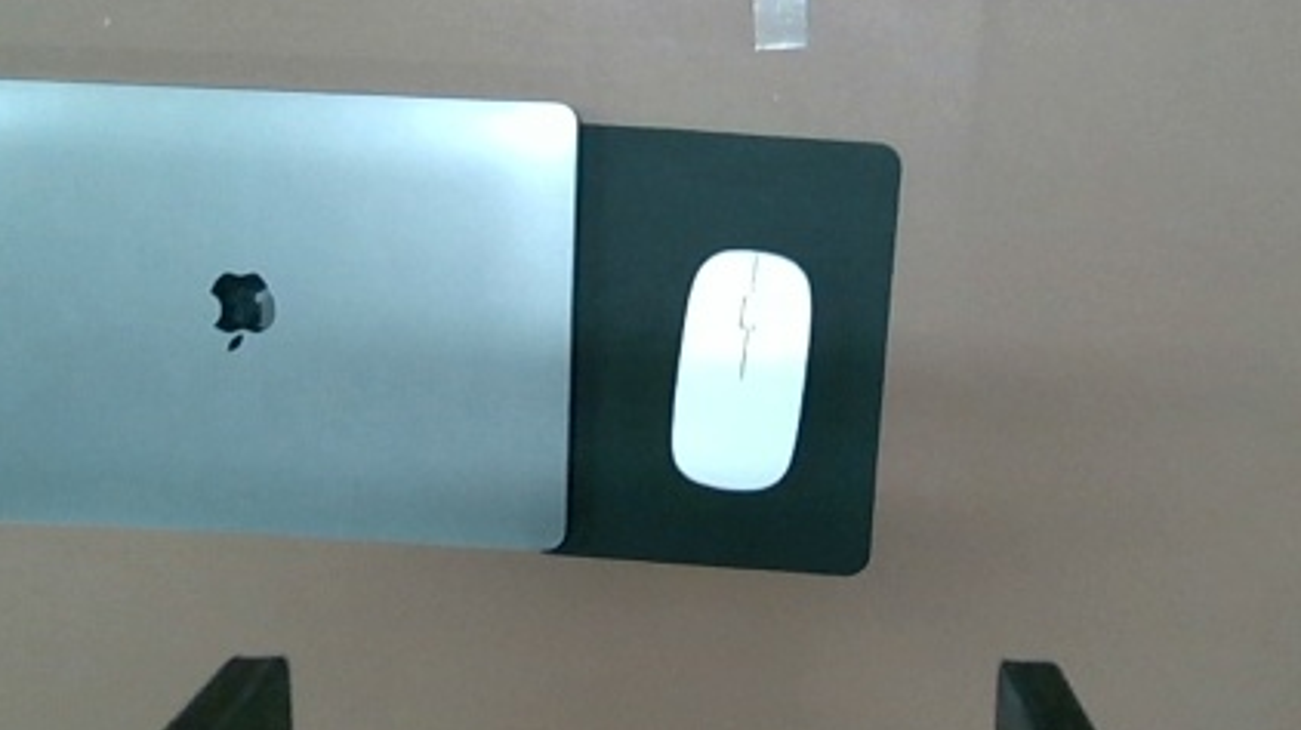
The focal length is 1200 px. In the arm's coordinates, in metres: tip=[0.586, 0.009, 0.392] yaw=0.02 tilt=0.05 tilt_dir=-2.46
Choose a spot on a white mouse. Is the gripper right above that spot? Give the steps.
White mouse: pixel (744, 371)
Where the gripper would land: (731, 273)
Offset right in the picture ~ 0.005 m
Offset up in the picture ~ -0.046 m
Picture right, in the arm's axes = (cos(yaw), sin(yaw)) = (cos(0.02), sin(0.02)) = (1.000, 0.020)
Picture up, in the arm's axes = (-sin(yaw), cos(yaw)) = (-0.020, 1.000)
Move = offset right * picture right + offset up * picture up = 0.005 * (1.000, 0.020) + (-0.046) * (-0.020, 1.000) = (0.006, -0.046) m
Goal = tip + move = (0.586, 0.009) + (0.006, -0.046) = (0.592, -0.037) m
Distance to move = sqrt(0.006**2 + (-0.046)**2) = 0.046 m
Lined up (within 0.02 m)? 0.046 >= 0.02, so no
